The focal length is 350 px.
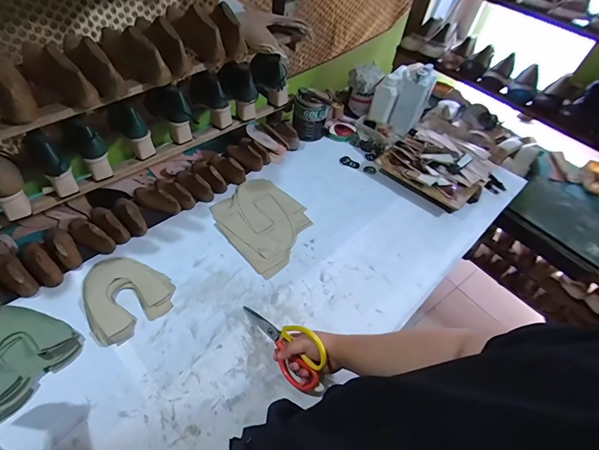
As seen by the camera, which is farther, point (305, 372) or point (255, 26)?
point (255, 26)

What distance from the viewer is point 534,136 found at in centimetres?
163.5

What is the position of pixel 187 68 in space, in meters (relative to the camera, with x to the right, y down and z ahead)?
(-0.244, -0.340, 0.734)

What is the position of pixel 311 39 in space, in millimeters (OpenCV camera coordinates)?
(44, -776, 1472)

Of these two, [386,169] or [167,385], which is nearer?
[167,385]

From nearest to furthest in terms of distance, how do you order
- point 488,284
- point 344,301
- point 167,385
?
point 167,385, point 344,301, point 488,284

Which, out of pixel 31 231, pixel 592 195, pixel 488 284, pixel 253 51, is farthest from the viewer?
pixel 488 284

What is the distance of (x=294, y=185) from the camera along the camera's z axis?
101.0 centimetres

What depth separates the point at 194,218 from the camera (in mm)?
890

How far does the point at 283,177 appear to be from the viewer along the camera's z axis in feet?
3.361

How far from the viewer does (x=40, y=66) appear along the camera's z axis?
2.094 feet

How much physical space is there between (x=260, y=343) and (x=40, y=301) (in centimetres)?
48.5

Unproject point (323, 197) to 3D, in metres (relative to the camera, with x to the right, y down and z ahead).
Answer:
(0.065, -0.077, 0.988)

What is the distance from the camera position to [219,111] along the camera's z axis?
0.939 m

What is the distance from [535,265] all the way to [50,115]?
1579mm

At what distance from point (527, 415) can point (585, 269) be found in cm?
120.2

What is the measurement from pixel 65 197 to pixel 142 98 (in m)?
0.327

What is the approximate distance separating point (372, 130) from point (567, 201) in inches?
28.78

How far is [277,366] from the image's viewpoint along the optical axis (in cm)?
67.5

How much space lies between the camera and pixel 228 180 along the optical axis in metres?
0.976

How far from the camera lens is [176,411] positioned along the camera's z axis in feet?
1.964

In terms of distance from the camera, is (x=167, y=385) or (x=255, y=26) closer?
(x=167, y=385)

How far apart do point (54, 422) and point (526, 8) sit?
1473 mm
